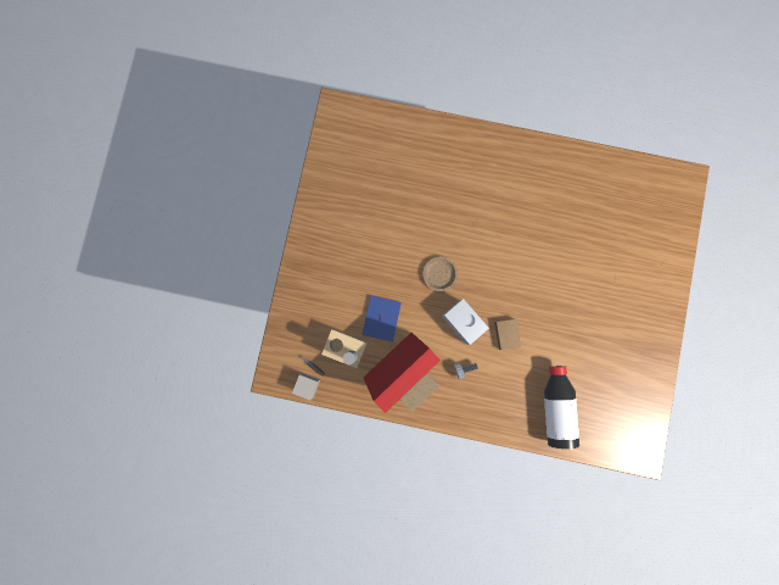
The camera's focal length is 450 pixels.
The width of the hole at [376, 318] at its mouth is 1.8cm.
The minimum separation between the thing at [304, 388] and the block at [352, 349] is 4.8cm.
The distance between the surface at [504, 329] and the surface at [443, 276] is 14.8cm.
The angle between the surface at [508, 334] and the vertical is 90 deg.
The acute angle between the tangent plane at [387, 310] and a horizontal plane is 1 deg.
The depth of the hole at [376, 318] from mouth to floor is 0.3cm.
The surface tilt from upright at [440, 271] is 89 deg.
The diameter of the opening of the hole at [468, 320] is 2.3cm.
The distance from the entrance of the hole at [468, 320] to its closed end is 0.5cm.
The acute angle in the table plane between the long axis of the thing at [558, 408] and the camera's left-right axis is 87 deg.
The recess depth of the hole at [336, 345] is 2.6cm.
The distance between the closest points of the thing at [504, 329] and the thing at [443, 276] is 10.1cm.
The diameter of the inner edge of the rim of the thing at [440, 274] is 5.6cm.
